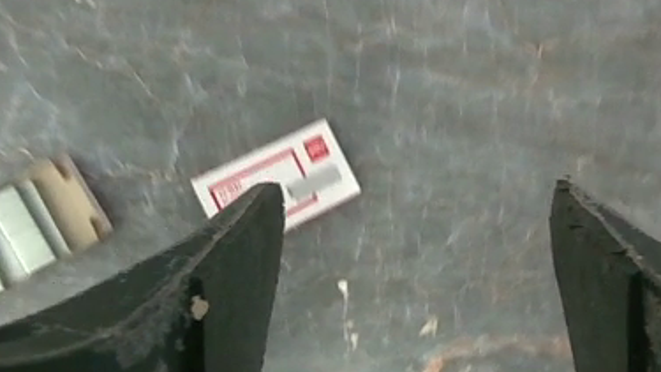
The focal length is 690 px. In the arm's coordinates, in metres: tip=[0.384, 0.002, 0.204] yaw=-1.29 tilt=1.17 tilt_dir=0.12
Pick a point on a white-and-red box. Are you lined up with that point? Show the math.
White-and-red box: pixel (305, 163)
Where the gripper would land, going straight down: (278, 253)
Offset right in the image ≈ 0.010 m
Offset up in the image ≈ 0.041 m
Image right, in the arm's axes = (cos(yaw), sin(yaw)) = (cos(-1.29), sin(-1.29)) = (0.277, -0.961)
Image up, in the arm's axes = (-sin(yaw), cos(yaw)) = (0.961, 0.277)
Move = offset right × image right + offset up × image up = 0.010 × (0.277, -0.961) + 0.041 × (0.961, 0.277) = (0.042, 0.002) m
New position = tip + move = (0.384, 0.002) + (0.042, 0.002) = (0.426, 0.004) m
Distance to move = √(0.042² + 0.002²) = 0.042 m
Lined up (within 0.02 m)? 0.042 ≥ 0.02, so no
